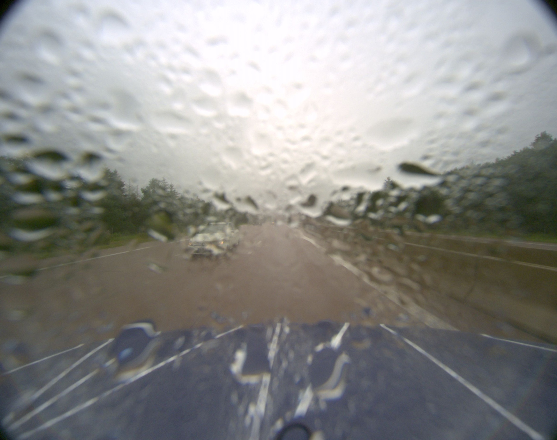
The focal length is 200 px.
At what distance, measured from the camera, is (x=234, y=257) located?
957 centimetres

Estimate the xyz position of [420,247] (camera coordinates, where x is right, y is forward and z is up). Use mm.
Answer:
(5554, 7832, -1095)

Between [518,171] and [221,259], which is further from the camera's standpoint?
[518,171]

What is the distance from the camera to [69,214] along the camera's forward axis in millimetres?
26487

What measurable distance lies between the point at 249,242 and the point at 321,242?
5483 millimetres

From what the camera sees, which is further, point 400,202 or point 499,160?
point 400,202

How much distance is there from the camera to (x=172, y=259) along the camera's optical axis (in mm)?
9268

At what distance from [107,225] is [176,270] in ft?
103

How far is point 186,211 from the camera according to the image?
53.0 metres

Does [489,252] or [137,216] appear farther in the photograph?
[137,216]

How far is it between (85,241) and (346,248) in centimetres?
2497

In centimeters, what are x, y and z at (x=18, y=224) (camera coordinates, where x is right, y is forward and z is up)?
(-2291, 1774, -39)

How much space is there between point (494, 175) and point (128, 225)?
74.2 metres

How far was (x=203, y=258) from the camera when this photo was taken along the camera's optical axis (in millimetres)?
9112

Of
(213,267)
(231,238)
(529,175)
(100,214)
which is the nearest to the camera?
(213,267)

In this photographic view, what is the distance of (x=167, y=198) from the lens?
41387mm

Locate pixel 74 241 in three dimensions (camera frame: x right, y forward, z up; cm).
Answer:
(-1941, 1916, -207)

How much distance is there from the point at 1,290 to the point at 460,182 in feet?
257

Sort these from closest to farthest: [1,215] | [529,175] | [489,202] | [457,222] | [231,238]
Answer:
[231,238] < [1,215] < [529,175] < [489,202] < [457,222]

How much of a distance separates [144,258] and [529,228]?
5761 cm

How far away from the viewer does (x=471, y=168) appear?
57076 mm

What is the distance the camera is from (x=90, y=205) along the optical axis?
1105 inches

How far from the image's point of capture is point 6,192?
1676 cm
